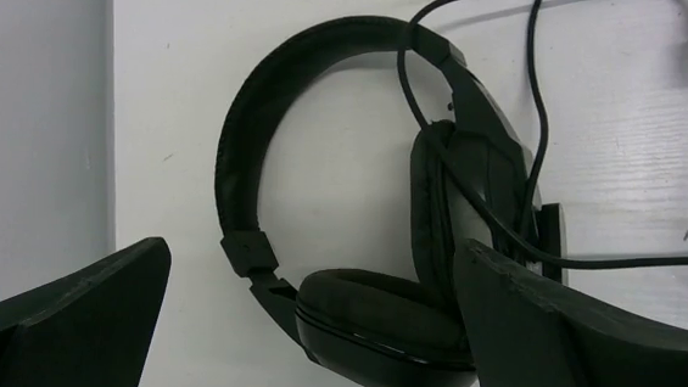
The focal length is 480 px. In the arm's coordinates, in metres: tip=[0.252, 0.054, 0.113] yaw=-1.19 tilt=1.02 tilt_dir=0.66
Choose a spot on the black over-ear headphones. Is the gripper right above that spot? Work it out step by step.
Black over-ear headphones: at (390, 332)
Going straight down, the gripper lands at: (404, 240)
Error right in the image ≈ 0.017 m (as if seen from straight overhead; perspective puts the point's pixel left of the landing spot)
Error up in the image ≈ -0.031 m
Image right, in the arm's axes = (cos(yaw), sin(yaw)) = (cos(-1.19), sin(-1.19)) = (0.372, -0.928)
Image up, in the arm's axes = (-sin(yaw), cos(yaw)) = (0.928, 0.372)
Move = error right × image right + error up × image up = 0.017 × (0.372, -0.928) + (-0.031) × (0.928, 0.372) = (-0.022, -0.027) m
New position = tip + move = (0.252, 0.054) + (-0.022, -0.027) = (0.230, 0.027) m
Length of the move = √((-0.022)² + (-0.027)²) = 0.035 m
Lined up (within 0.02 m)? 0.035 ≥ 0.02, so no
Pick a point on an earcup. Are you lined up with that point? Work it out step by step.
Earcup: at (381, 308)
Going straight down, the gripper lands at: (404, 240)
Error right in the image ≈ 0.011 m (as if seen from straight overhead; perspective puts the point's pixel left of the landing spot)
Error up in the image ≈ -0.024 m
Image right, in the arm's axes = (cos(yaw), sin(yaw)) = (cos(-1.19), sin(-1.19)) = (0.372, -0.928)
Image up, in the arm's axes = (-sin(yaw), cos(yaw)) = (0.928, 0.372)
Move = error right × image right + error up × image up = 0.011 × (0.372, -0.928) + (-0.024) × (0.928, 0.372) = (-0.018, -0.019) m
New position = tip + move = (0.252, 0.054) + (-0.018, -0.019) = (0.234, 0.035) m
Length of the move = √((-0.018)² + (-0.019)²) = 0.026 m
Lined up (within 0.02 m)? 0.026 ≥ 0.02, so no
